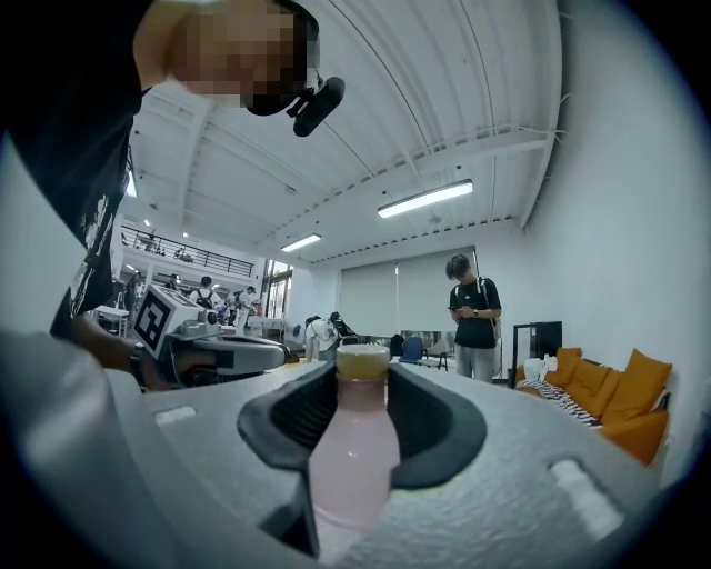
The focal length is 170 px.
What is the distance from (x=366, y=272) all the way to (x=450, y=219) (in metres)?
2.594

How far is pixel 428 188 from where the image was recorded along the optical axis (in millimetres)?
2193

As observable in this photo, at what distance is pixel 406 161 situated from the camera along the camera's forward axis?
5.870 feet

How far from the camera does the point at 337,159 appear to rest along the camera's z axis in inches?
70.85

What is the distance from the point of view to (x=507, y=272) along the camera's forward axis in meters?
2.595

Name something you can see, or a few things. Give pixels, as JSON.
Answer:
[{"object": "pale pink bottle", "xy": [352, 450]}]

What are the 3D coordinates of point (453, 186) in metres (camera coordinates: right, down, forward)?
(1.109, -1.138, 1.650)

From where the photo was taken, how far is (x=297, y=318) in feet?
17.979

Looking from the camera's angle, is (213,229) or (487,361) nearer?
(487,361)

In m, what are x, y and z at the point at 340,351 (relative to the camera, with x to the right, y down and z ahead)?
(-0.012, 0.045, 0.103)

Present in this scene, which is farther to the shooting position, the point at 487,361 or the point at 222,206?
the point at 222,206

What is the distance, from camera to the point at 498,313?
1316mm

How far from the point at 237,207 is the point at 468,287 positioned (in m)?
3.890

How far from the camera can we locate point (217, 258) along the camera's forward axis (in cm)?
561.3

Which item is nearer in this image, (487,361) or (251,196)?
(487,361)

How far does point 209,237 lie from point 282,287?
2948 mm

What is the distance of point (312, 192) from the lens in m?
2.399

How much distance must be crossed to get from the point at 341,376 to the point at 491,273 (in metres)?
3.756
